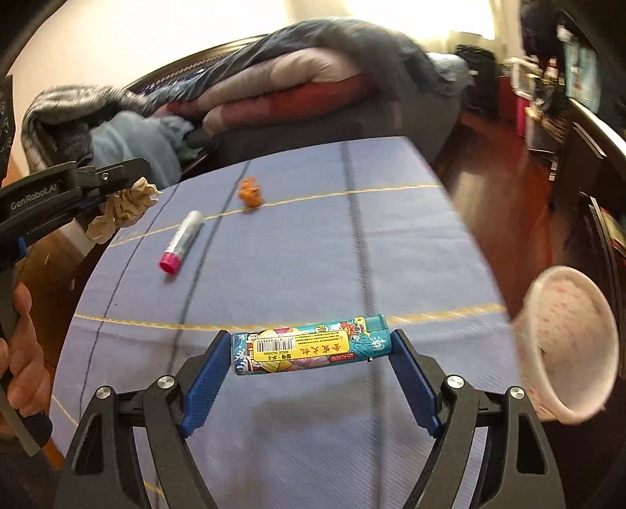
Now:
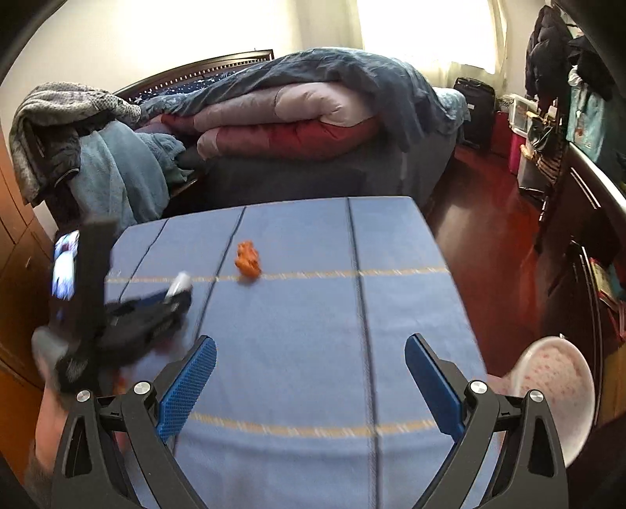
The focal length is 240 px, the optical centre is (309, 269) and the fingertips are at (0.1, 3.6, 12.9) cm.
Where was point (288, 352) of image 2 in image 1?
[285, 258]
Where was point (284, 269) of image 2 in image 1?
[284, 197]
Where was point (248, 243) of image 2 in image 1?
[251, 179]
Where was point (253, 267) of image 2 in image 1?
[254, 195]
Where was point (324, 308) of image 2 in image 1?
[319, 220]
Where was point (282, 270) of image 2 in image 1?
[283, 199]
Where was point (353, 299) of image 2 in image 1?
[347, 211]
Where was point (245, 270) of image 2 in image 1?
[247, 200]
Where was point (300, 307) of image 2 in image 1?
[297, 222]
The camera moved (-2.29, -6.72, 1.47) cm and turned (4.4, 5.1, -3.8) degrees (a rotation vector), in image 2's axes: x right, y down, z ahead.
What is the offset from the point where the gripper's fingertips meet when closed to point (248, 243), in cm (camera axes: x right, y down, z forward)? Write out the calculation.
In image 1: (251, 179)
Lens distortion: too large to triangulate
Estimated depth ≈ 26.5 cm
Right of the camera ≈ -6.9 cm
Down from the camera ≈ -2.9 cm
Offset = (right, down, depth) - fingertips = (-6.9, -2.9, 26.5) - (0.1, 3.6, 12.9) = (-7.0, -6.5, 13.6) cm
Is that point where the fingertips would close? no
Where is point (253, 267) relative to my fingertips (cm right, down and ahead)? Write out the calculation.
In image 1: (254, 195)
Lens distortion: small
Corrected for the turn = (254, 195) rotated by (-4.4, -5.1, 3.8) degrees = (237, 209)
Parallax in y = 209 - 267 = -58 px
Pixels from centre = 209 - 269 = -60 px
Depth = (focal length · move down - pixels from centre · move ahead) / parallax = (240 · (-6.72) - (-60) · 1.47) / (-58) = (-1612.8 - (-88.2)) / (-58) = -1524.6 / (-58) = 26.3 cm
Right of the camera = (x - centre x) · depth / focal length = (253 - 309) · 26.3 / 240 = -6.1 cm
Down from the camera = (y - centre y) · depth / focal length = (267 - 269) · 26.3 / 240 = -0.2 cm
Offset = (right, down, depth) - fingertips = (-6.1, -0.2, 26.3) - (0.1, 3.6, 12.9) = (-6.2, -3.8, 13.4) cm
Is that point where the fingertips would close? no
